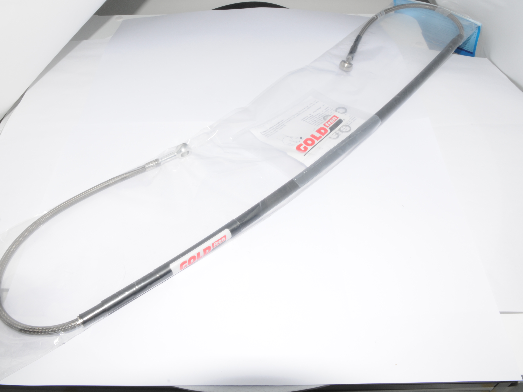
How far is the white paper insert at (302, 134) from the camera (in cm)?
52.2
